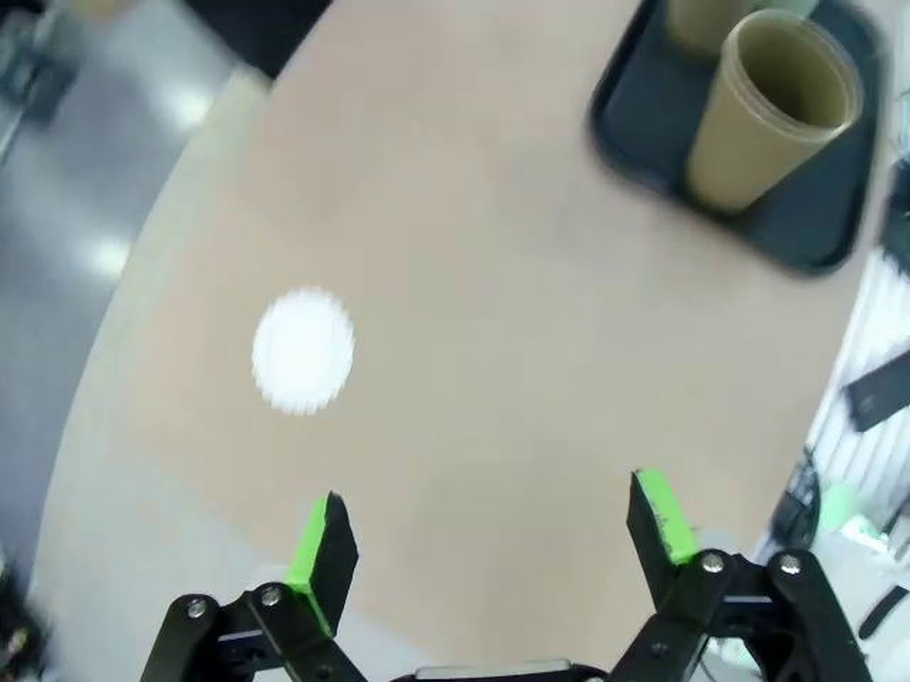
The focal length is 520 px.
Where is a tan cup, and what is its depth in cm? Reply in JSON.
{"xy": [785, 95], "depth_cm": 27.8}
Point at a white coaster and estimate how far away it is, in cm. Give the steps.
Position in the image: (304, 334)
Edge pixels: (302, 289), (302, 414)
Span in the image = 414 - 289 = 125 px
Actual span ≈ 11.0 cm
Depth = focal length · actual span / span in the image = 520 · 11.0 / 125 = 45.8 cm
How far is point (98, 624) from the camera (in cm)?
144.0
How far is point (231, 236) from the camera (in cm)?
46.2
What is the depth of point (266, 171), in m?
0.460
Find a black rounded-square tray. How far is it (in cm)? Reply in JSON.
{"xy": [649, 100], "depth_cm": 39.3}
